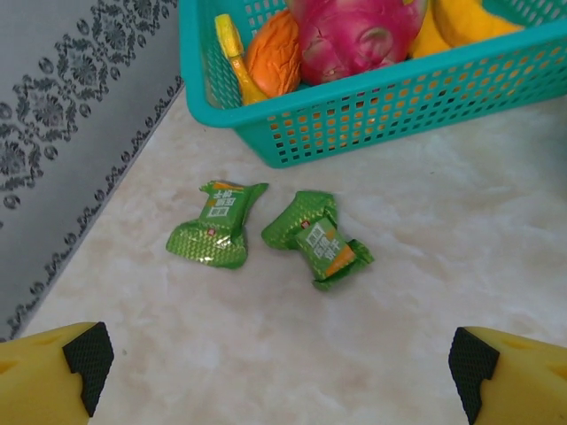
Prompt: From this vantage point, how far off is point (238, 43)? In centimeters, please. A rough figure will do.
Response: around 31 centimeters

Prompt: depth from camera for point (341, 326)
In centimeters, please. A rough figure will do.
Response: around 25 centimeters

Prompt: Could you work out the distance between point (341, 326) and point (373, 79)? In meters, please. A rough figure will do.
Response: around 0.17 meters

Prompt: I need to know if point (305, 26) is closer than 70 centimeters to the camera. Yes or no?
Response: yes

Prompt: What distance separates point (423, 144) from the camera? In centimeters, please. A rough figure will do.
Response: around 31 centimeters

